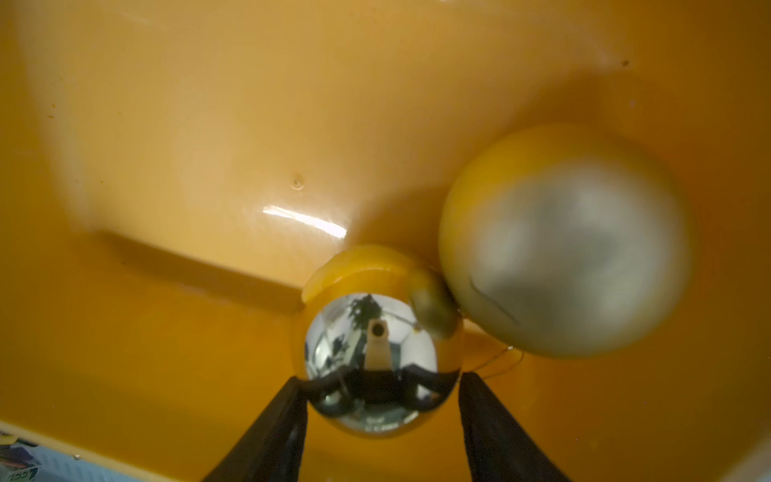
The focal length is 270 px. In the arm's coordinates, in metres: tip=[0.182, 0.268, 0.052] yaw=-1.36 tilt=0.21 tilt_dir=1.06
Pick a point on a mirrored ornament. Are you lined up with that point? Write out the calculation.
Mirrored ornament: at (376, 354)
Spot straight below the gripper: (394, 325)
Gap right in the image ~ 0.001 m
Gap up in the image ~ 0.026 m (measured parallel to the ground, though from here the point appears below the landing spot)
Image right, in the arm's axes = (cos(yaw), sin(yaw)) = (cos(-1.36), sin(-1.36)) = (0.209, -0.978)
Image up, in the arm's axes = (-sin(yaw), cos(yaw)) = (0.978, 0.209)
Move = gap right * image right + gap up * image up = 0.001 * (0.209, -0.978) + 0.026 * (0.978, 0.209) = (0.026, 0.004) m
Target = tip + move = (0.182, 0.268) + (0.026, 0.004) = (0.208, 0.272) m
Distance to move = sqrt(0.026**2 + 0.004**2) = 0.026 m
Lined up (within 0.02 m)? 0.026 >= 0.02, so no
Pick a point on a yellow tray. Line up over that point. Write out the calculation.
Yellow tray: at (208, 125)
Spot straight below the gripper: (394, 325)
Gap right in the image ~ -0.077 m
Gap up in the image ~ 0.084 m
Image right, in the arm's axes = (cos(yaw), sin(yaw)) = (cos(-1.36), sin(-1.36)) = (0.209, -0.978)
Image up, in the arm's axes = (-sin(yaw), cos(yaw)) = (0.978, 0.209)
Move = gap right * image right + gap up * image up = -0.077 * (0.209, -0.978) + 0.084 * (0.978, 0.209) = (0.066, 0.093) m
Target = tip + move = (0.182, 0.268) + (0.066, 0.093) = (0.248, 0.361) m
Distance to move = sqrt(0.066**2 + 0.093**2) = 0.114 m
Lined up already (within 0.02 m)? 0.114 >= 0.02, so no
